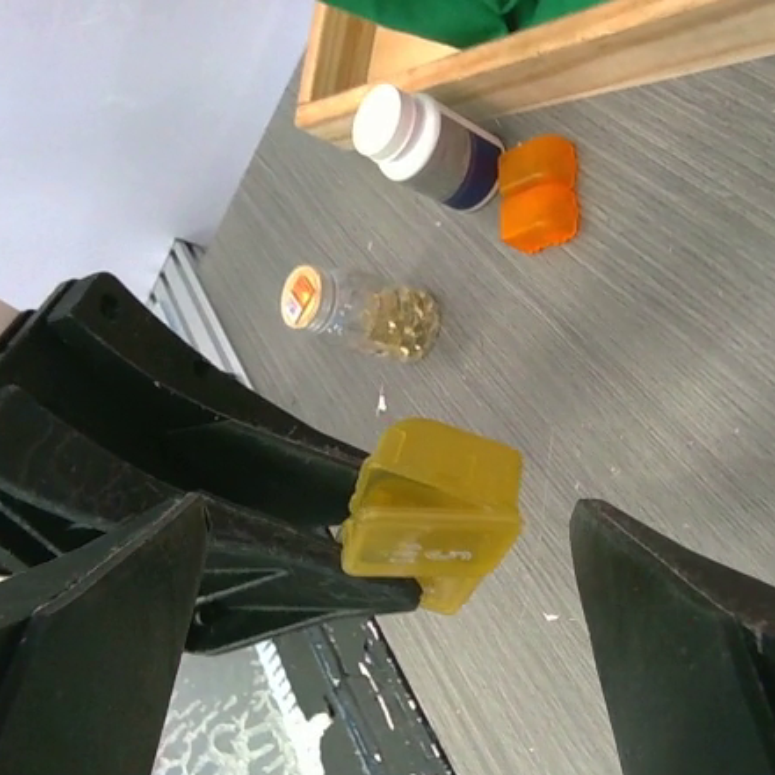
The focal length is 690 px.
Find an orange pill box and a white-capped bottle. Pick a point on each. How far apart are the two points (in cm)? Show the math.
Orange pill box: at (540, 194), depth ≈ 37.5 cm
White-capped bottle: at (424, 141), depth ≈ 37.9 cm
Difference in the image plane ≈ 7.0 cm
Depth difference = 37.9 - 37.5 = 0.4 cm
Total distance = sqrt(difference in the image plane^2 + depth difference^2) = sqrt(7.0^2 + 0.4^2) = 7.0 cm
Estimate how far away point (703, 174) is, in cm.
33.0
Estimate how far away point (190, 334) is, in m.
0.71
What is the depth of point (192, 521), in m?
0.14
